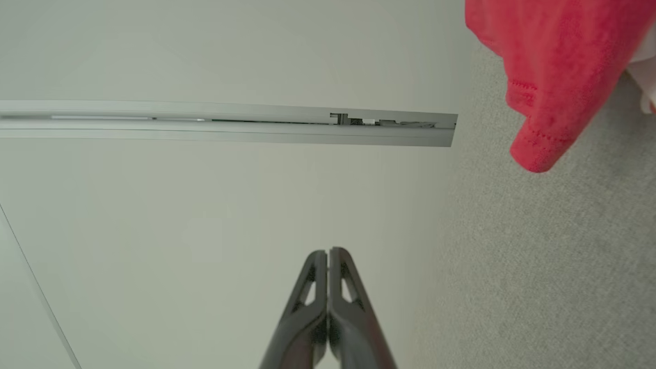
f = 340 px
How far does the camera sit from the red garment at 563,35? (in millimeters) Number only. 133
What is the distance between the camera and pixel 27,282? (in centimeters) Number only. 85.7
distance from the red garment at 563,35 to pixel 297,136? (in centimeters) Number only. 60.6
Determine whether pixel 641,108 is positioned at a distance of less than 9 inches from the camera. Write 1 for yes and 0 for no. 1
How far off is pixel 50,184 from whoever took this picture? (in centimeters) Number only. 75.8
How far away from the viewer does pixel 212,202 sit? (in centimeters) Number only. 78.0
